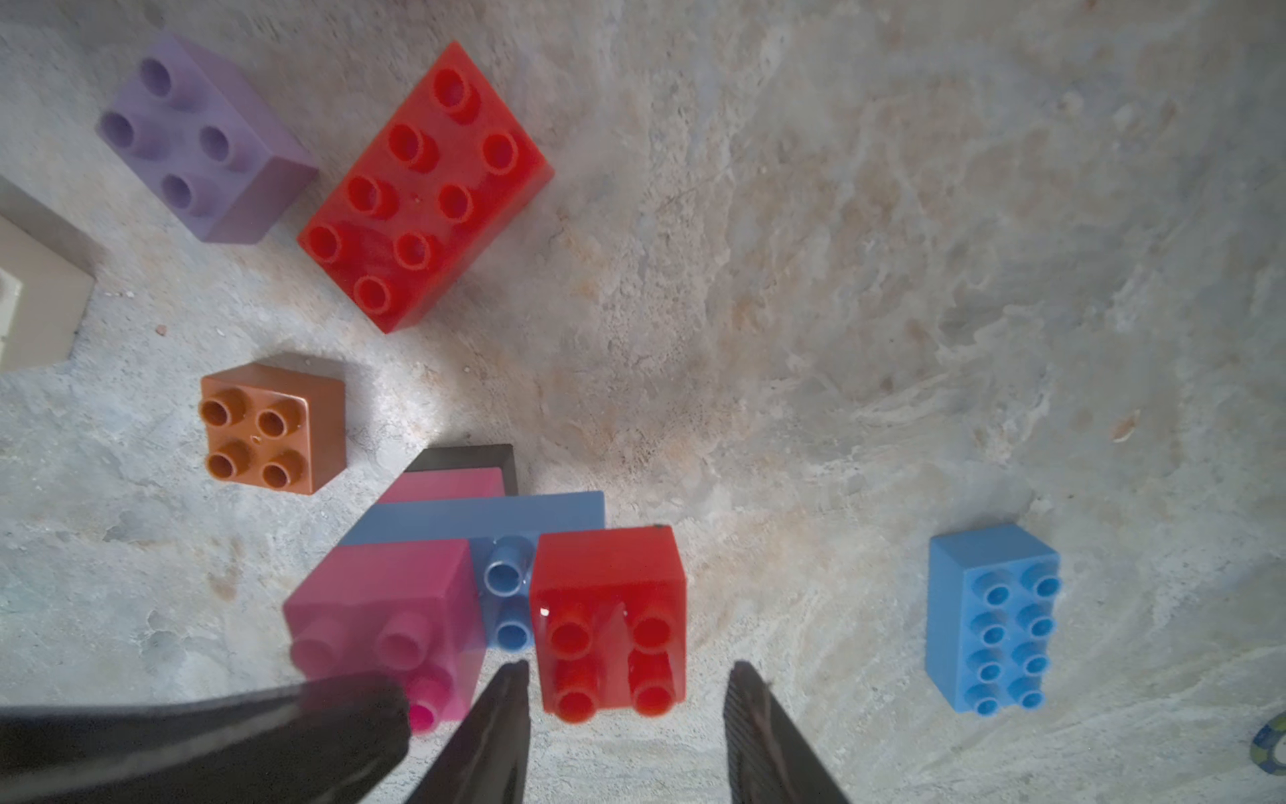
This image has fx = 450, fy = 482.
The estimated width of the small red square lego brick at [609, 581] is 28 mm.
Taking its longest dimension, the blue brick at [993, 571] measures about 68 mm.
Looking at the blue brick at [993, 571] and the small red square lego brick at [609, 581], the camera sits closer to the small red square lego brick.
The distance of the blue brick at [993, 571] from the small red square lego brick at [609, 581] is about 150 mm.
